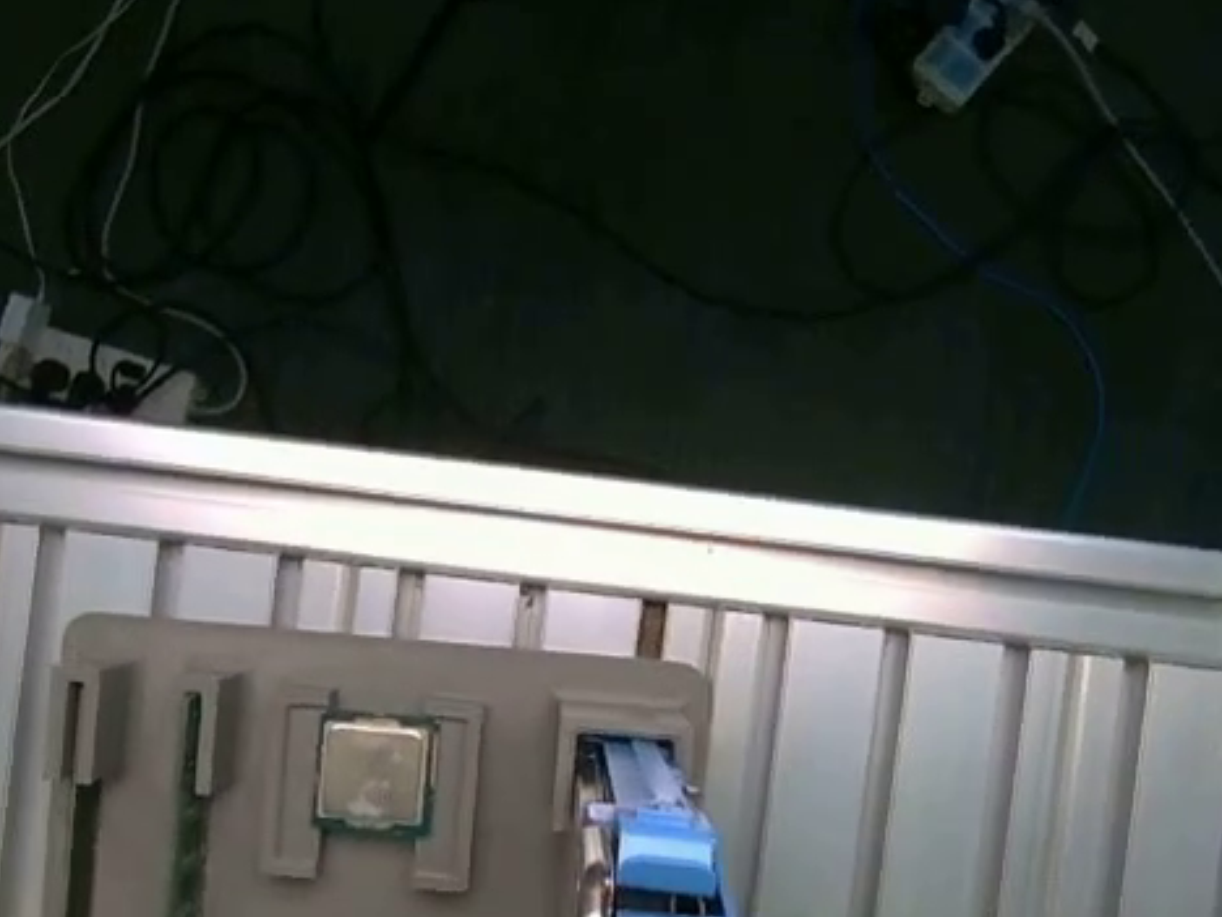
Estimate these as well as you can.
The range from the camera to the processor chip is 31.5 cm.
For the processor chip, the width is 3.4 cm.
